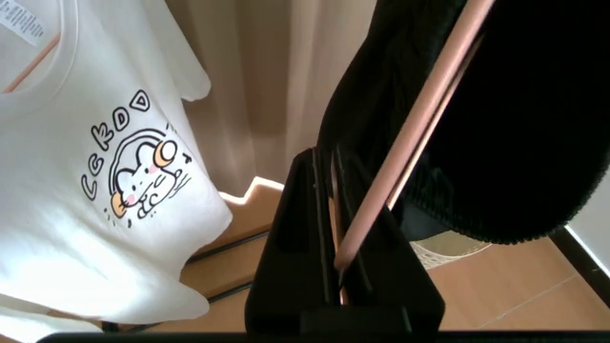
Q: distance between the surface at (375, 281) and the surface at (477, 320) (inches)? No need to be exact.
Approx. 55 inches.
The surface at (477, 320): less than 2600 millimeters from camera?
Yes.
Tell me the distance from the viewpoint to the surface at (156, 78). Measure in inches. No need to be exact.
Approx. 18 inches.
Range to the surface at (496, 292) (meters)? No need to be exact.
Approx. 1.24 meters.
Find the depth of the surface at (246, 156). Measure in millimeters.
Approx. 1064 millimeters.
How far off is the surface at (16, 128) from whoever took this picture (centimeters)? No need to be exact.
Approx. 30 centimeters.
